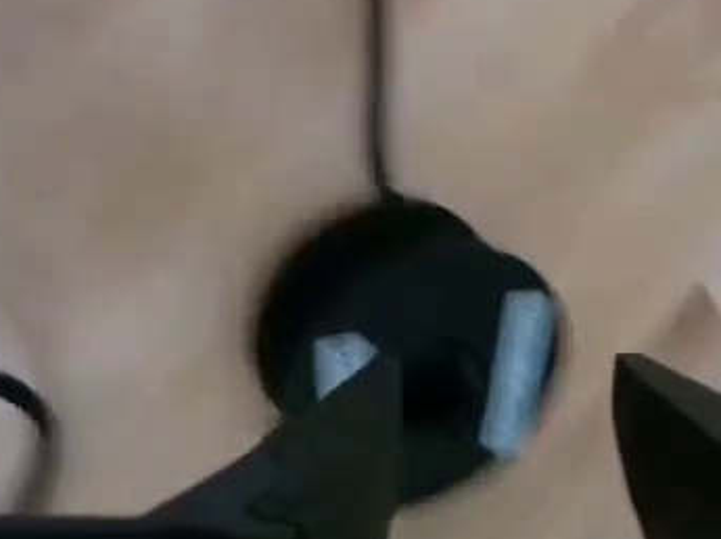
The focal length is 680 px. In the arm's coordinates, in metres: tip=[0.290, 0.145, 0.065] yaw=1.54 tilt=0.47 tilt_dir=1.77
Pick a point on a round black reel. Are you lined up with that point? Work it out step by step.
Round black reel: pixel (398, 289)
Going straight down, the gripper lands at: (373, 294)
Error right in the image ≈ 0.007 m
Error up in the image ≈ 0.000 m
Image right, in the arm's axes = (cos(yaw), sin(yaw)) = (cos(1.54), sin(1.54)) = (0.031, 1.000)
Image up, in the arm's axes = (-sin(yaw), cos(yaw)) = (-1.000, 0.031)
Move = error right * image right + error up * image up = 0.007 * (0.031, 1.000) + 0.000 * (-1.000, 0.031) = (0.000, 0.007) m
Goal = tip + move = (0.290, 0.145) + (0.000, 0.007) = (0.290, 0.152) m
Distance to move = sqrt(0.000^2 + 0.007^2) = 0.007 m
Lined up (within 0.02 m)? 0.007 < 0.02, so yes
